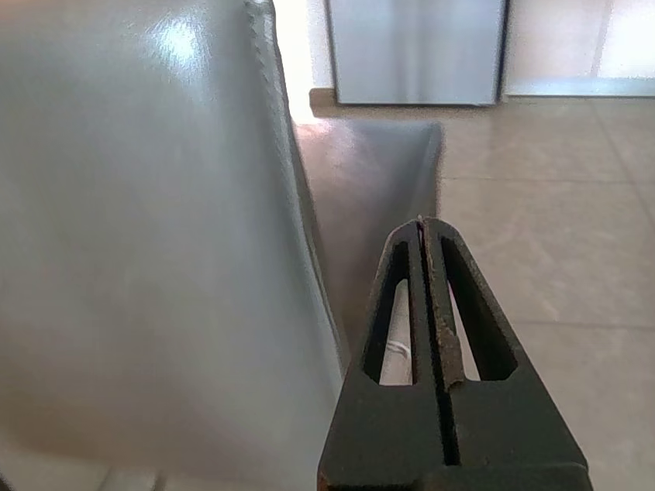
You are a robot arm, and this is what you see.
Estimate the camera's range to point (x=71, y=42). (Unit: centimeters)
It's 14.3 centimeters away.

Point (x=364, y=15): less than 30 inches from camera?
No

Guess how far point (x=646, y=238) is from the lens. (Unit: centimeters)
121.6 centimeters or so.

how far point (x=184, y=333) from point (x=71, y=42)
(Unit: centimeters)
I get 11.3 centimeters.

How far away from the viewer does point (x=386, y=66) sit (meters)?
I'd say 1.942 meters.

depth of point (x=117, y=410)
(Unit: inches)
Its depth is about 10.2 inches.

